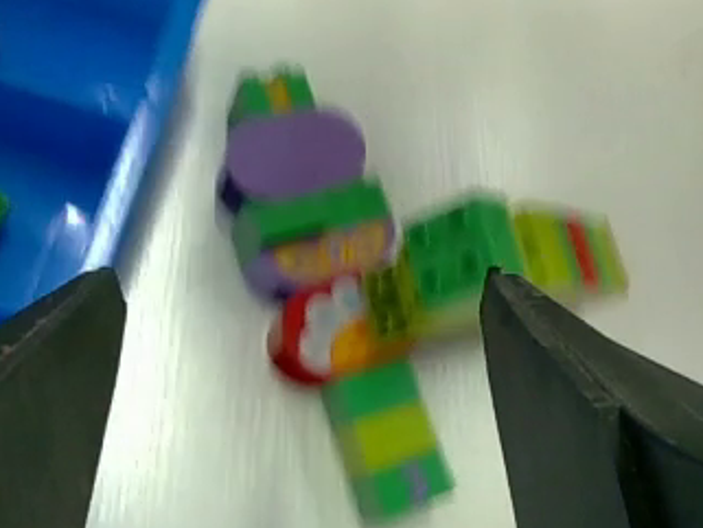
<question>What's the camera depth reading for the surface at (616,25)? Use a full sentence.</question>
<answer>The surface at (616,25) lies at roughly 48.2 centimeters from the camera.</answer>
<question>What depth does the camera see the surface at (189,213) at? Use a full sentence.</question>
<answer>The distance from the camera to the surface at (189,213) is 37.9 centimeters.</answer>
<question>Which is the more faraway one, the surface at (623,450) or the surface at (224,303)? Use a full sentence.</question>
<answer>In this photo, of the surface at (623,450) and the surface at (224,303), the more distant one is the surface at (224,303).</answer>
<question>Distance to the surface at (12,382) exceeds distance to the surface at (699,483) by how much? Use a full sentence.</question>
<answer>From the viewpoint, the surface at (12,382) is farther than the surface at (699,483) by approximately 3.6 centimeters.</answer>
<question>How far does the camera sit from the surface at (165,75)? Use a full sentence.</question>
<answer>The z-distance from the camera to the surface at (165,75) is 30.3 centimeters.</answer>
